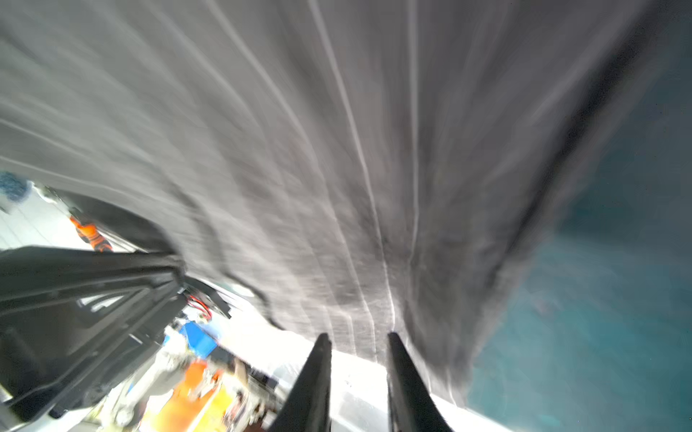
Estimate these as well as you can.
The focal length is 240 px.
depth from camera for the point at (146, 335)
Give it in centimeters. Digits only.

32

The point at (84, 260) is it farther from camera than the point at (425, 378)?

No.

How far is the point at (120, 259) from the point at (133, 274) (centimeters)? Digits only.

1

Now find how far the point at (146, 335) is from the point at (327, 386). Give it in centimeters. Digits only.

35

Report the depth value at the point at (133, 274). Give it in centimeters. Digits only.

14

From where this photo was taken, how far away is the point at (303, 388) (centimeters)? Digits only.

7

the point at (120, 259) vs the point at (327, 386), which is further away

point at (120, 259)

